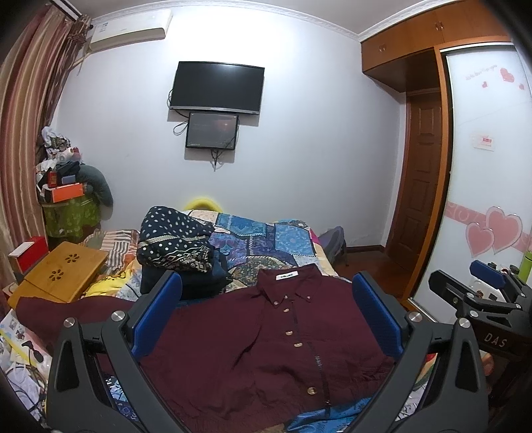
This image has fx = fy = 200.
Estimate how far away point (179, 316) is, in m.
0.441
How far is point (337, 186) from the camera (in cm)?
192.7
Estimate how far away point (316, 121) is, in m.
1.690
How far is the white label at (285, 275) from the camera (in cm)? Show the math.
True size ≈ 6.7 cm
Edges: (276, 278), (298, 273)
Size in pixels = √((298 − 276)² + (278 − 273)²) = 23 px
Distance from the camera = focal length × true size / size in pixels = 200 × 6.7 / 23 = 58.3 cm
